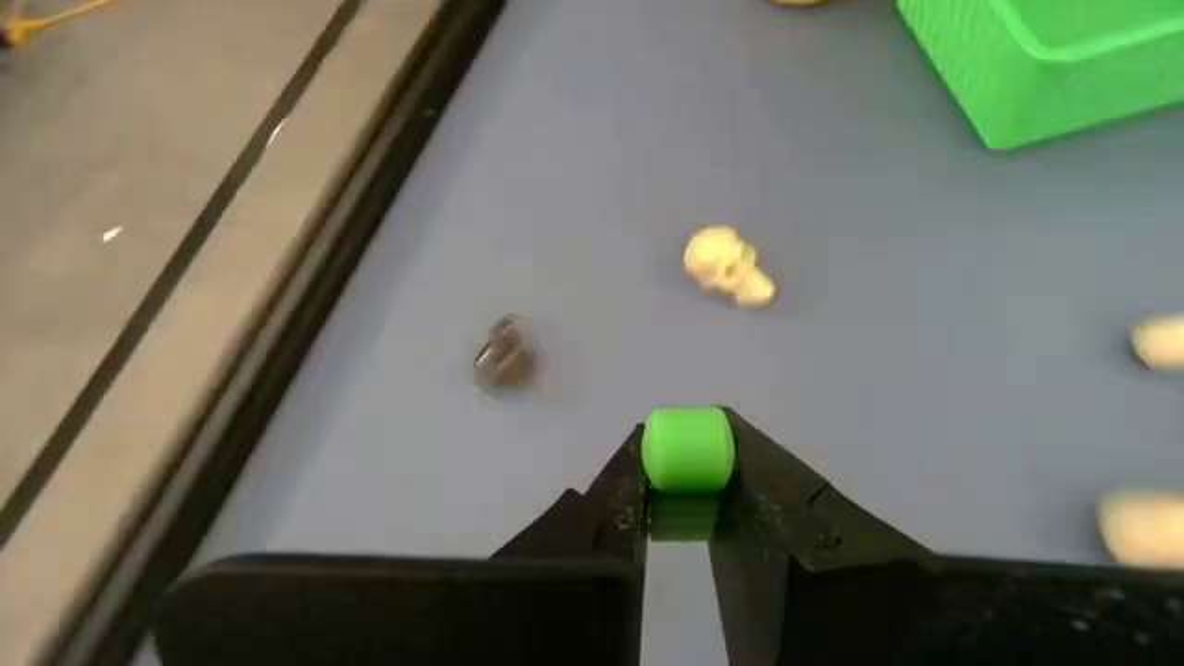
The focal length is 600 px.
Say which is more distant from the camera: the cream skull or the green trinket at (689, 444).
The cream skull.

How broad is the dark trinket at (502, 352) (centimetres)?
2.1 cm.

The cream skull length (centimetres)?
3.6 cm.

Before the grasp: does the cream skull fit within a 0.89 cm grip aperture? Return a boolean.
False

